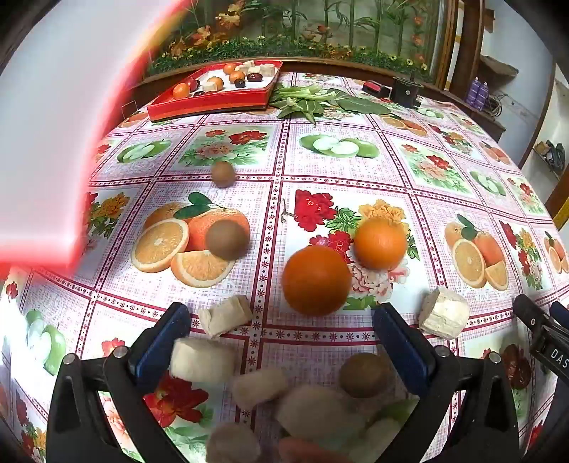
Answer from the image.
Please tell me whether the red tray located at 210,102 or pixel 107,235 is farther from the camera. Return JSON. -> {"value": "red tray located at 210,102"}
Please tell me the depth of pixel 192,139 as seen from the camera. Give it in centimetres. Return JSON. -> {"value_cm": 22.8}
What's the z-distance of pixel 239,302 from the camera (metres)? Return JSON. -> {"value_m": 0.097}
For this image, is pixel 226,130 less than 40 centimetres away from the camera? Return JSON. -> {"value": true}
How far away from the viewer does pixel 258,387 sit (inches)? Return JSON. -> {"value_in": 3.0}
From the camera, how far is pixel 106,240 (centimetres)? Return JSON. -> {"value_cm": 14.0}
